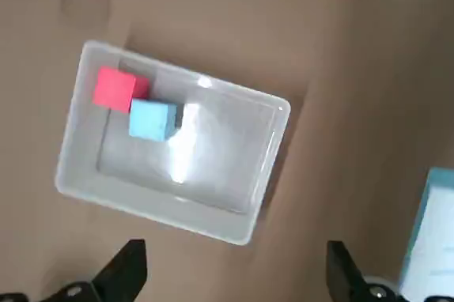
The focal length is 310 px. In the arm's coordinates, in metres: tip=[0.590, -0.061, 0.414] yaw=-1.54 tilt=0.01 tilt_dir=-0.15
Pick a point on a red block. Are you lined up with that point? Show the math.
Red block: pixel (116, 86)
Going straight down, the gripper lands at: (253, 146)
Error right in the picture ≈ -0.220 m
Error up in the picture ≈ 0.107 m
Picture right, in the arm's axes = (cos(yaw), sin(yaw)) = (cos(-1.54), sin(-1.54)) = (0.031, -1.000)
Picture up, in the arm's axes = (-sin(yaw), cos(yaw)) = (1.000, 0.031)
Move = error right × picture right + error up × picture up = -0.220 × (0.031, -1.000) + 0.107 × (1.000, 0.031) = (0.100, 0.223) m
Goal = tip + move = (0.590, -0.061) + (0.100, 0.223) = (0.690, 0.162) m
Distance to move = √(0.100² + 0.223²) = 0.244 m
Lined up (within 0.02 m)? 0.244 ≥ 0.02, so no
